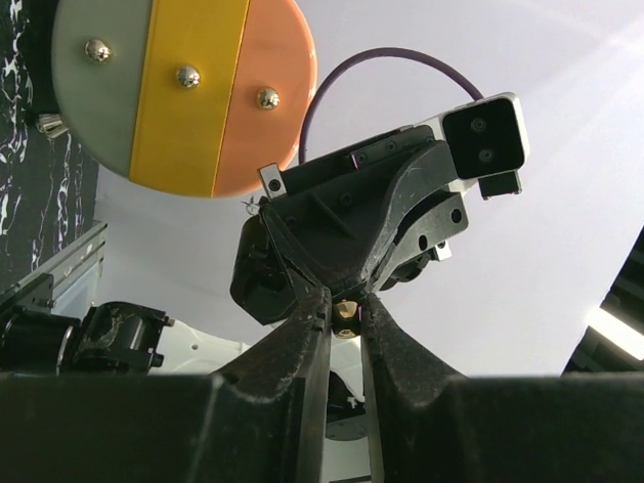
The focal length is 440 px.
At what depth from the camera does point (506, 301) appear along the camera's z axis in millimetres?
841

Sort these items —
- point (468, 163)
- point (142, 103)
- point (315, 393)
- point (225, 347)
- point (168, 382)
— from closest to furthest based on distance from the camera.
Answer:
point (168, 382)
point (315, 393)
point (468, 163)
point (142, 103)
point (225, 347)

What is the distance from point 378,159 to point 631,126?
743 mm

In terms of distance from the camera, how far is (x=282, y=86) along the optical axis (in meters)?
0.44

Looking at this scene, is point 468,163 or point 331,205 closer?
point 331,205

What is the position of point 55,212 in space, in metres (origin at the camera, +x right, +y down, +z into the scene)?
(-0.312, -0.034, 0.538)

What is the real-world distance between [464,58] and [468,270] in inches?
14.55

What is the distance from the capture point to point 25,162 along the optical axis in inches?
17.36

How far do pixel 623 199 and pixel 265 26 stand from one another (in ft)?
2.37

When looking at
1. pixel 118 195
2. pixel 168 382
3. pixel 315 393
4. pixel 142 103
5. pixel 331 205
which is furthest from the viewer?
pixel 118 195

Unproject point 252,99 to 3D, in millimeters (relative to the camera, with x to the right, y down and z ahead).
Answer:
(-67, -138, 437)

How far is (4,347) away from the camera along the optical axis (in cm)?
44.0

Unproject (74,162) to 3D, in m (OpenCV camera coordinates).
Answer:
(-0.301, -0.097, 0.558)

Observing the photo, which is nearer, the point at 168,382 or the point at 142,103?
the point at 168,382

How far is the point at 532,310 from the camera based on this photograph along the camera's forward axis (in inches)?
33.62

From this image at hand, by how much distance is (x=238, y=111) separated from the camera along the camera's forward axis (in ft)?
1.44

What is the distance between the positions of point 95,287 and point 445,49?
0.68m

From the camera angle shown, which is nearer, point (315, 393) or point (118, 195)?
point (315, 393)

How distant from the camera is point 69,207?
0.57 metres

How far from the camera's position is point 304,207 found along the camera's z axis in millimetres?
213

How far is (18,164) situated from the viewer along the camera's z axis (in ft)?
1.41

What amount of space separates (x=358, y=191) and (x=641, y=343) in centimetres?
267.9

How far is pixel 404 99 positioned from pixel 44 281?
56.0cm
